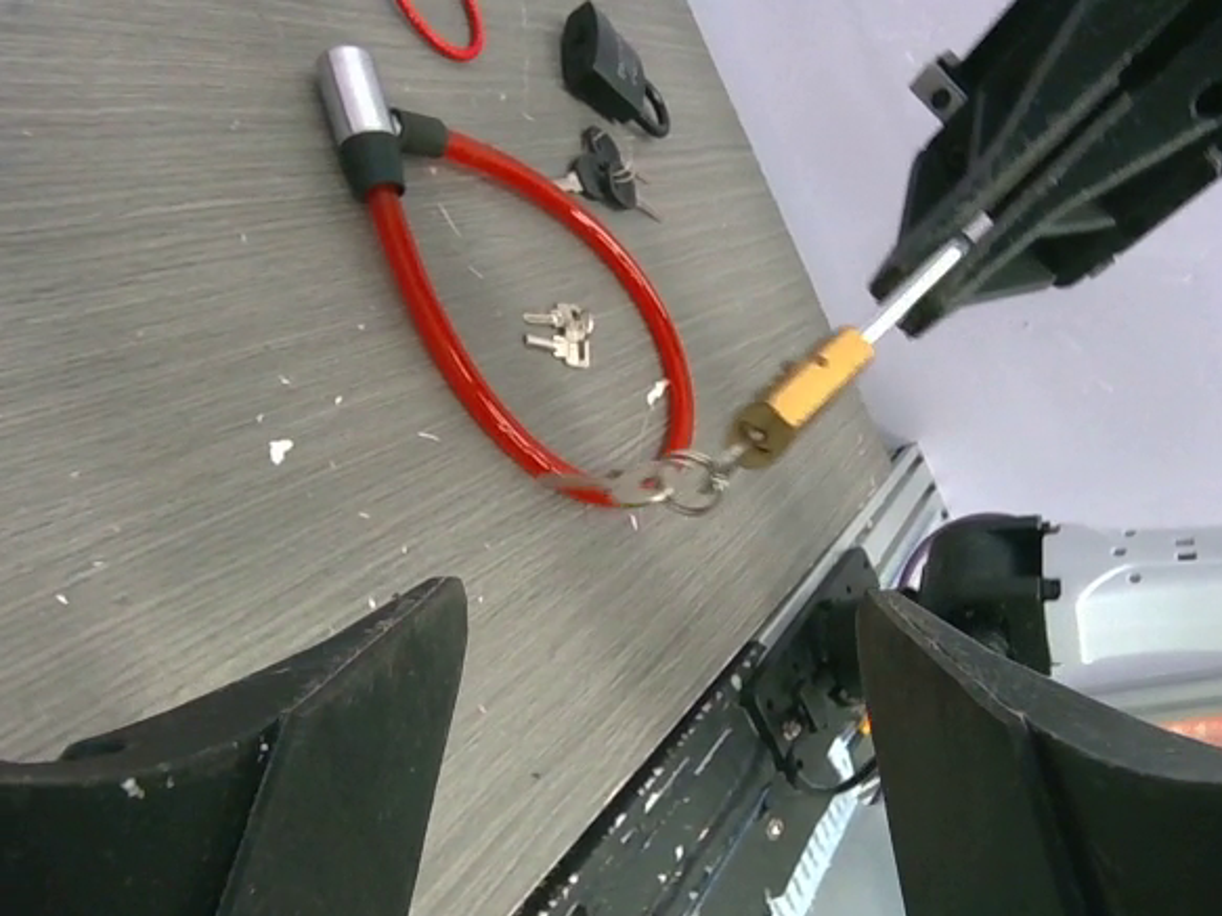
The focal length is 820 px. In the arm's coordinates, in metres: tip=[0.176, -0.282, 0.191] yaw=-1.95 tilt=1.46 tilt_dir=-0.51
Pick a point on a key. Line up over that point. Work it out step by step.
Key: pixel (688, 485)
Going straight down, the gripper lands at: (233, 744)
Gap right in the image: about 0.008 m
Gap up in the image: about 0.027 m
Image right, in the arm's axes = (cos(yaw), sin(yaw)) = (cos(-1.95), sin(-1.95)) = (-0.370, -0.929)
Image up, in the arm's axes = (-sin(yaw), cos(yaw)) = (0.929, -0.370)
Move = gap right * image right + gap up * image up = 0.008 * (-0.370, -0.929) + 0.027 * (0.929, -0.370) = (0.022, -0.017) m
Goal = tip + move = (0.176, -0.282) + (0.022, -0.017) = (0.198, -0.299) m
Distance to move = sqrt(0.022^2 + (-0.017)^2) = 0.028 m
Already lined up (within 0.02 m)? 0.028 >= 0.02, so no
